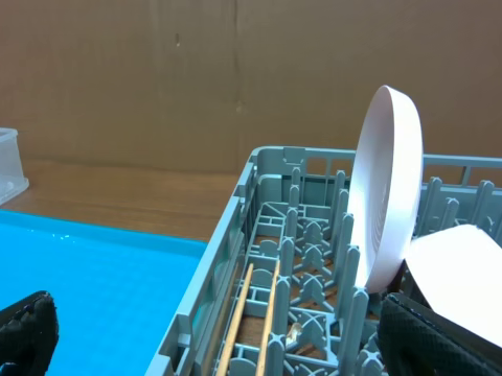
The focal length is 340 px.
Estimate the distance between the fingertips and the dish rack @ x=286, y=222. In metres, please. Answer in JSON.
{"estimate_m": 0.350}

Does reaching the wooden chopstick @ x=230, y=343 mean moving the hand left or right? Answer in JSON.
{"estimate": "right"}

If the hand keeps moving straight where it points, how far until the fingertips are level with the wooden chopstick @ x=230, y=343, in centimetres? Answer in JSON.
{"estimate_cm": 12.8}

